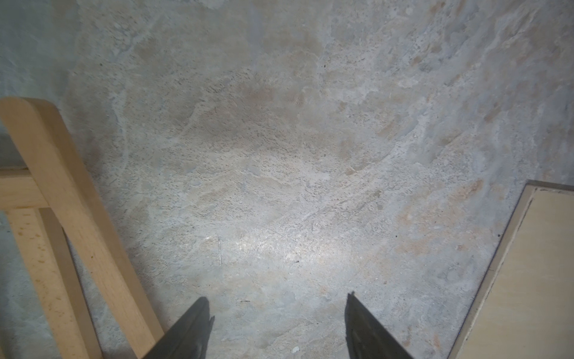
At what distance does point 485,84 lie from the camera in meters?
0.164

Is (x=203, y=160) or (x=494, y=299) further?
(x=494, y=299)

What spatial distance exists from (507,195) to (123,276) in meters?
0.340

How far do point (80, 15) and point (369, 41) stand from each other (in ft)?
0.601

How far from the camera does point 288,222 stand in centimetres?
17.3

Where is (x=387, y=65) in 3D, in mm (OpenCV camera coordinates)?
(82, -86, 150)

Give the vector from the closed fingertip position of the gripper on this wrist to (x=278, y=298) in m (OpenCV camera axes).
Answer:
(-0.001, 0.048, 0.096)

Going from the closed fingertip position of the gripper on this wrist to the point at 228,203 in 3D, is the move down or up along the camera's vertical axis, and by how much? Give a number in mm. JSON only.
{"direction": "up", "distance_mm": 39}

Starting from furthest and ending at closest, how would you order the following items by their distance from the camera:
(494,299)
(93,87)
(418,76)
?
(494,299), (418,76), (93,87)

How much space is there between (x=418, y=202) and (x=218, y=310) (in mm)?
207

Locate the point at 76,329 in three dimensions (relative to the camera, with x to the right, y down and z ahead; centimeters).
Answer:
(-15.8, 10.3, 15.6)

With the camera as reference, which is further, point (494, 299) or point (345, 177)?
point (494, 299)

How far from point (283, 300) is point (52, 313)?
0.181 m

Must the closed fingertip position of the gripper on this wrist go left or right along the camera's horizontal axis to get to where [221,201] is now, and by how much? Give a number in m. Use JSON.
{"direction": "left", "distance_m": 0.046}

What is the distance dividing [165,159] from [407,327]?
29.5 cm

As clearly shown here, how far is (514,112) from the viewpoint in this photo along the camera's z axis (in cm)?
17.5

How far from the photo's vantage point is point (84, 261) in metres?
0.128

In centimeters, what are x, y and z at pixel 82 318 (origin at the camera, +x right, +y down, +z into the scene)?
(-15.7, 9.7, 15.9)

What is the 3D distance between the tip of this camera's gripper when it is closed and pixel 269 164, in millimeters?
92

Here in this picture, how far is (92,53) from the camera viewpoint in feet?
0.406

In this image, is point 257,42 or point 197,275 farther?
point 197,275

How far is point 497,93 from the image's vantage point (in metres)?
0.168

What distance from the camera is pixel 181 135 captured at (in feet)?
0.469

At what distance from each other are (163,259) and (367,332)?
0.159 m

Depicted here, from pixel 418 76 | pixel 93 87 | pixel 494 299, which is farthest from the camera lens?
pixel 494 299

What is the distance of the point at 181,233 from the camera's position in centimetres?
16.2

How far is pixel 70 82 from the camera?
0.126m
